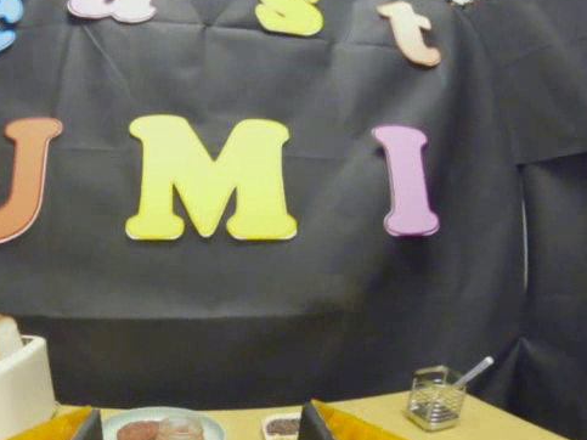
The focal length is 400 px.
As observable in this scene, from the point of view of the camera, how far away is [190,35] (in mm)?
846

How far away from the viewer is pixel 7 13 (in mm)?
700

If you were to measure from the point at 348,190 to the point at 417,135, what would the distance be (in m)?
0.29

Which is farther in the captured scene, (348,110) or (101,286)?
(348,110)

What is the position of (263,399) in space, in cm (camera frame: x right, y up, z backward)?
(-4.6, -41.0, -72.6)

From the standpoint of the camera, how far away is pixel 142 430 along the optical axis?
0.47 metres

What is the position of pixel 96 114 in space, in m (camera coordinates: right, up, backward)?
(-0.395, 0.265, -0.736)

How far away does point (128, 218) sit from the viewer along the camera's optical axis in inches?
27.96

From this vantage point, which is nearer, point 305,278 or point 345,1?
point 305,278

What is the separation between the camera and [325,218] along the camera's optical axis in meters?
0.84

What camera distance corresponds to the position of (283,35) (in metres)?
0.93

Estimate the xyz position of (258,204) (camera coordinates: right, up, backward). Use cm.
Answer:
(-7.0, 3.6, -80.4)

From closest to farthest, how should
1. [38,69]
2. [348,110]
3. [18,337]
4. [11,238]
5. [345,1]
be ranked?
[18,337]
[11,238]
[38,69]
[348,110]
[345,1]

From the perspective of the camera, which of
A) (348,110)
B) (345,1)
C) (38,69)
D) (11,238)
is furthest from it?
(345,1)

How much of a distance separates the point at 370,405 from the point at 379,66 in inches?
36.39

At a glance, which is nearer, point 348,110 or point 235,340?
point 235,340

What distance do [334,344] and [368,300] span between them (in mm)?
132

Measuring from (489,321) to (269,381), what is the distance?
2.099 ft

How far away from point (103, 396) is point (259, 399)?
1.017ft

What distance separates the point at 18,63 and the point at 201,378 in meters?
0.90

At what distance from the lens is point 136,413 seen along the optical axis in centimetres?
52.6

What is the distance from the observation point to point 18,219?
2.080 feet

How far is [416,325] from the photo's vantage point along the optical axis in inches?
34.96
